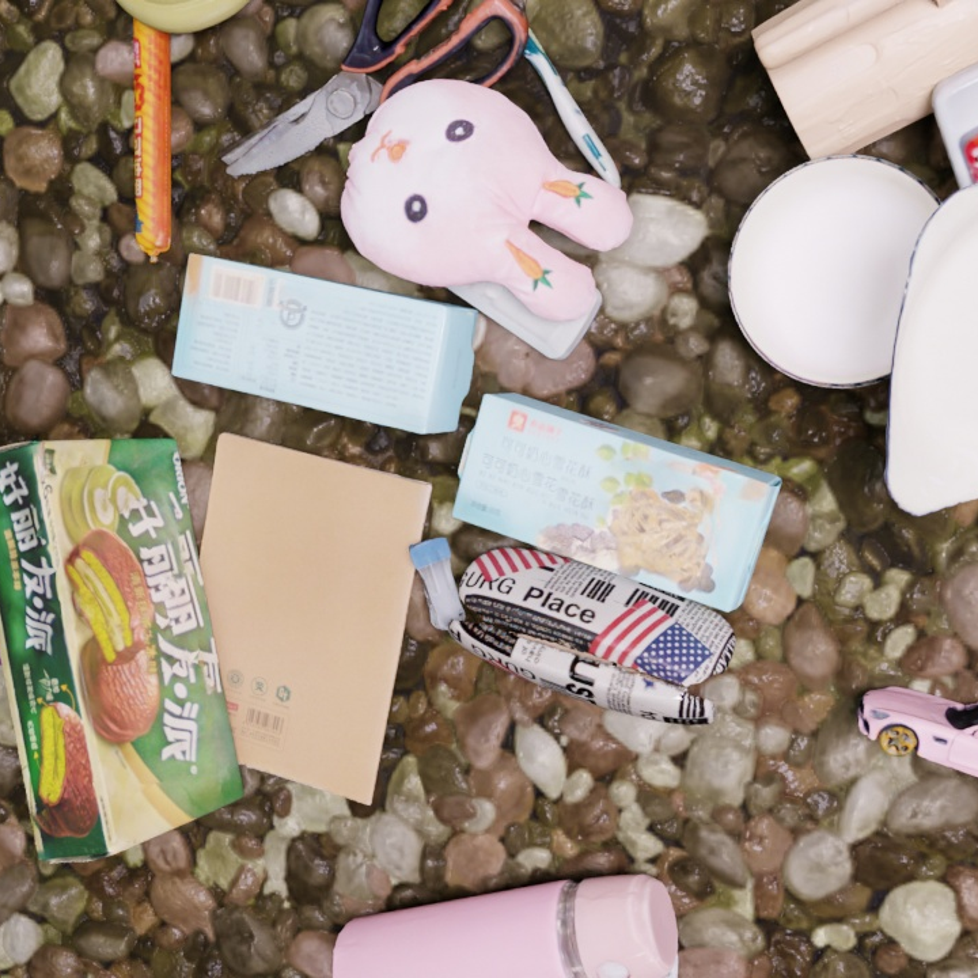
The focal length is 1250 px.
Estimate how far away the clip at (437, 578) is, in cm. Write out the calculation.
Opposite edges: (424, 540), (451, 628)
True span ≈ 5.6 cm
Span in pixels = sqrt((451 - 424)^2 + (628 - 540)^2) = 92 px
Depth = focal length * true span / span in pixels = 1250 * 5.6 / 92 = 76.1 cm
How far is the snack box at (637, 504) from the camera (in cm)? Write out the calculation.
Opposite edges: (462, 450), (762, 548)
True span ≈ 17.7 cm
Span in pixels = sqrt((762 - 462)^2 + (548 - 450)^2) = 316 px
Depth = focal length * true span / span in pixels = 1250 * 17.7 / 316 = 70.0 cm
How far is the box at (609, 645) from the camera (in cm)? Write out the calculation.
Opposite edges: (459, 580), (721, 672)
True span ≈ 15.9 cm
Span in pixels = sqrt((721 - 459)^2 + (672 - 580)^2) = 278 px
Depth = focal length * true span / span in pixels = 1250 * 15.9 / 278 = 71.5 cm
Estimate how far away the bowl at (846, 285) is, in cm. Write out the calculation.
Opposite edges: (860, 154), (795, 381)
True span ≈ 12.3 cm
Span in pixels = sqrt((860 - 795)^2 + (381 - 154)^2) = 236 px
Depth = focal length * true span / span in pixels = 1250 * 12.3 / 236 = 65.1 cm
